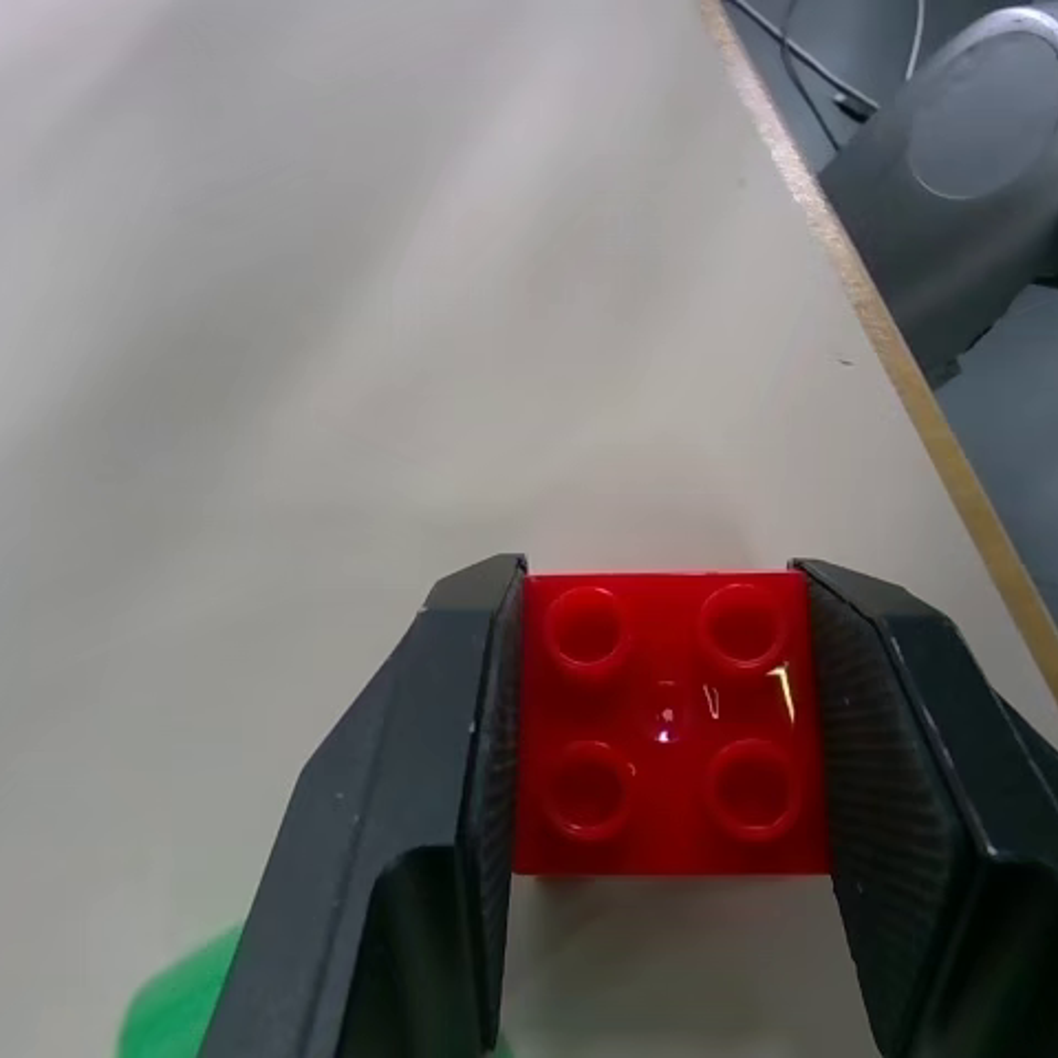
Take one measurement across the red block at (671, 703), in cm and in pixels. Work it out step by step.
Physical span ≈ 3.1 cm
Endpoints: (671, 574), (671, 873)
Apparent span = 873 - 574 = 299 px
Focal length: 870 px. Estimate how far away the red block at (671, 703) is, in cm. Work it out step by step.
Distance = focal length × physical span / apparent span = 870 × 3.1 / 299 = 9.0 cm
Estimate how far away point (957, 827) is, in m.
0.06
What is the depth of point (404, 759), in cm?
6.6
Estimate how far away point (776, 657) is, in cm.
9.0
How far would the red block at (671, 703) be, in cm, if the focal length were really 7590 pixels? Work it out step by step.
Distance = focal length × physical span / apparent span = 7590 × 3.1 / 299 = 78.7 cm
